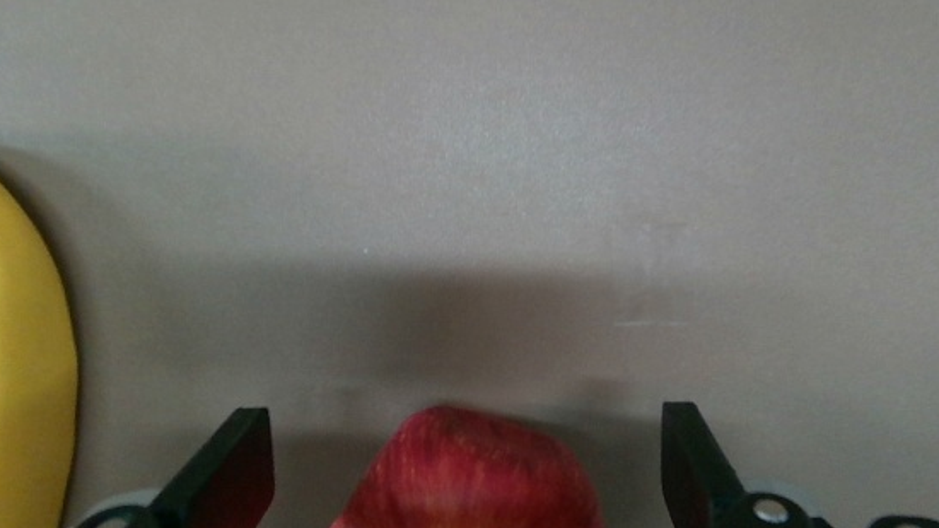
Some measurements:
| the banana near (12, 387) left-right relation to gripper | Left. |
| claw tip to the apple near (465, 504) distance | 2.5 centimeters. |
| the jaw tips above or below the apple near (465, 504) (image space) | Above. |
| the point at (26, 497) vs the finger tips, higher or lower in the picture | Lower. |
